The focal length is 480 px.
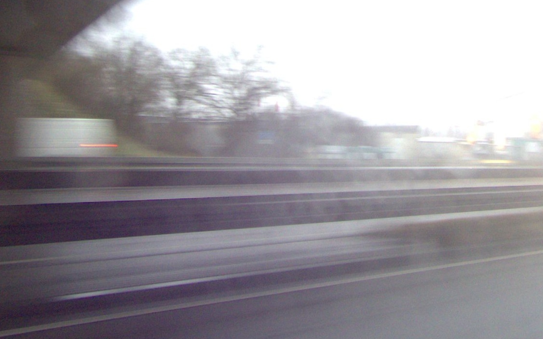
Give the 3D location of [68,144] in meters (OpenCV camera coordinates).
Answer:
(-9.87, -1.21, 23.82)

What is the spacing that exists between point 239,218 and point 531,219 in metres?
6.66

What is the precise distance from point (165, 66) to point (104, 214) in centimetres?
3294

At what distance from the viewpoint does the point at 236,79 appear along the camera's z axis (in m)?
43.6

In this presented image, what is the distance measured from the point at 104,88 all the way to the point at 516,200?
111 feet

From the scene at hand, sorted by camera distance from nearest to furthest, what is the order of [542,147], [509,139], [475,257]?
[475,257], [542,147], [509,139]

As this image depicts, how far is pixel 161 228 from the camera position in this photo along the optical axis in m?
5.66

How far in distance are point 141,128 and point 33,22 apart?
81.0 feet

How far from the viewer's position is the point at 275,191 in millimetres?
7240

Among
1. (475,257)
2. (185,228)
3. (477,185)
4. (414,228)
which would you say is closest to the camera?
(185,228)

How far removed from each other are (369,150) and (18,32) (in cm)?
2681

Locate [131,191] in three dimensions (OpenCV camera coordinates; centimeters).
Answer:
(-175, 26, 613)

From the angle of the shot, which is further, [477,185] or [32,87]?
[32,87]

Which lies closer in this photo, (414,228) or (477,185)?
(414,228)

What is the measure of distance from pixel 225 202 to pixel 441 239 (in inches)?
145

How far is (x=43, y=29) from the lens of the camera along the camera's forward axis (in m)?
14.9

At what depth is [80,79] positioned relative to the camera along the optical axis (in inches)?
1461

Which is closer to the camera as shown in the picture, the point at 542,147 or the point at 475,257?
the point at 475,257

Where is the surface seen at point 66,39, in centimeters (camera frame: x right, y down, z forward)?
(-933, -569, 2204)

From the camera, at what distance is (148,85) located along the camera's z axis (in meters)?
37.6

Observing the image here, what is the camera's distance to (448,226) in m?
8.84

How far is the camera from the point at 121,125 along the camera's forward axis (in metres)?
37.6

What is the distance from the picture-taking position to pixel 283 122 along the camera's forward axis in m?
35.0
